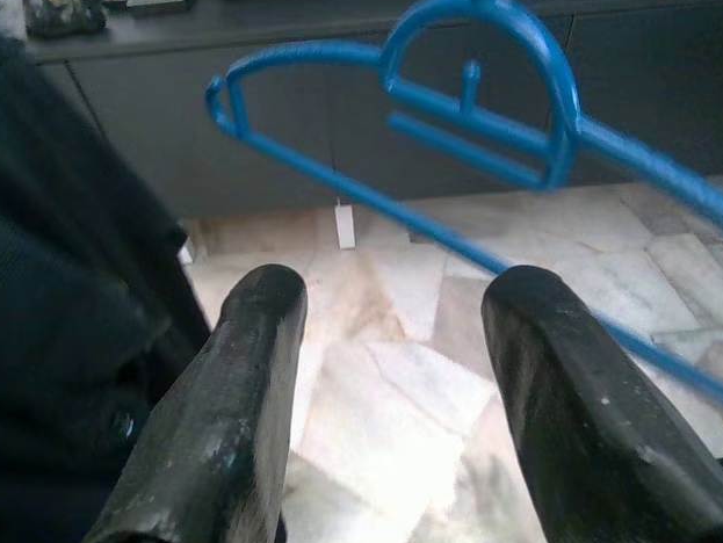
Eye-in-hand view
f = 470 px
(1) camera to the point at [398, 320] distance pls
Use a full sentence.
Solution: The point at [398, 320] has a depth from the camera of 0.973 meters.
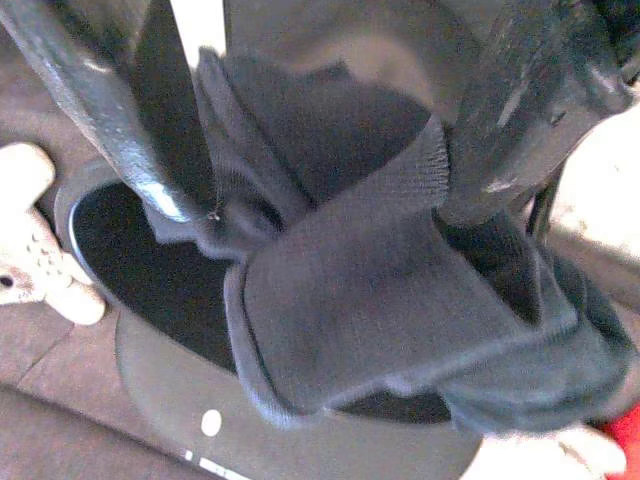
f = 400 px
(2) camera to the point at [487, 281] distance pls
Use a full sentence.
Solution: The point at [487, 281] has a depth from the camera of 0.106 meters.
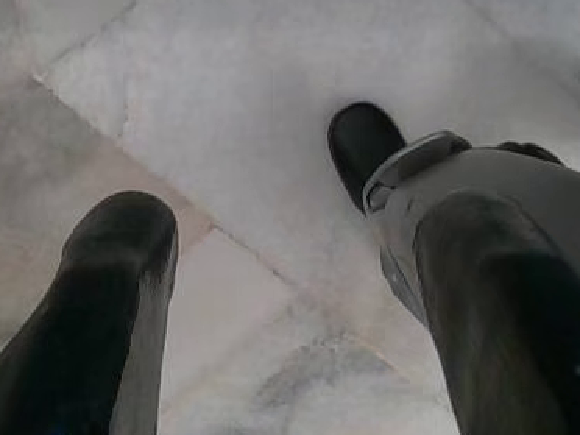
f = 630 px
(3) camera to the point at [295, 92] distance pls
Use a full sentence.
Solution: The point at [295, 92] has a depth from the camera of 0.582 meters.
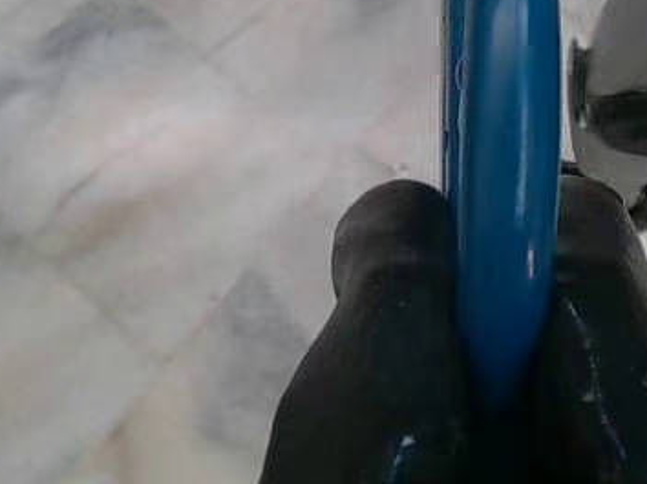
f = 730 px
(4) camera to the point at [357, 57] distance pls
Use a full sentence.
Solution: The point at [357, 57] has a depth from the camera of 0.815 meters.
